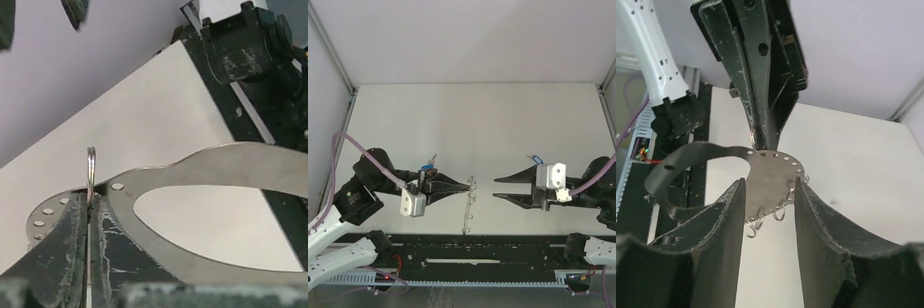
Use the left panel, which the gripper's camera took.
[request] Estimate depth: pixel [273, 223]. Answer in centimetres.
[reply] 51 centimetres
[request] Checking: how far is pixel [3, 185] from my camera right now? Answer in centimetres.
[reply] 86 centimetres
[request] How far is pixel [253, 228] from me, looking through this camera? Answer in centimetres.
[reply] 52 centimetres
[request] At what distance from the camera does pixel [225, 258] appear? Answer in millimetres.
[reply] 516 millimetres
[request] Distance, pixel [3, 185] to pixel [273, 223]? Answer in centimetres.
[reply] 56 centimetres
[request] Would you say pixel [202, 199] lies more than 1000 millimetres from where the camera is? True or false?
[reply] false
